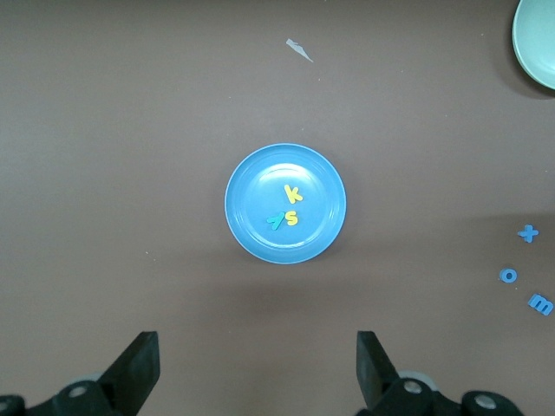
The horizontal offset in the image from the tool tip to the blue plate at column 286, row 199 is 2 cm right.
Measured from the camera, the blue plate at column 286, row 199 is 56 cm away.
